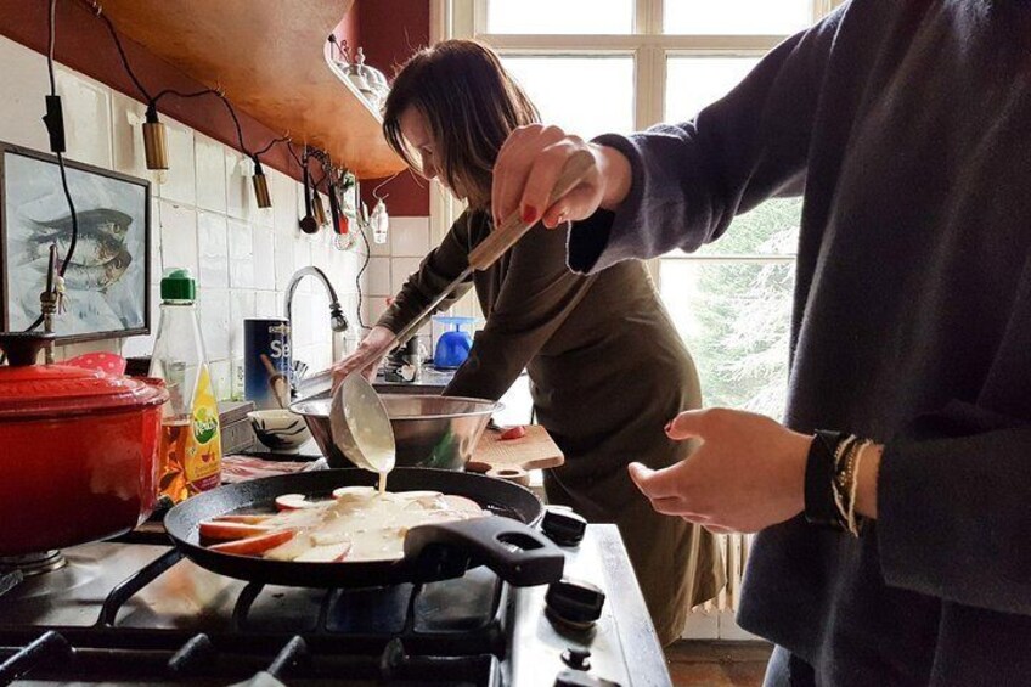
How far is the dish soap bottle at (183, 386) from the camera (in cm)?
85.6
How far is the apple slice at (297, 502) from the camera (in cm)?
77.6
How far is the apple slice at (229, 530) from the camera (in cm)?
64.4
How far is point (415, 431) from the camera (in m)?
0.910
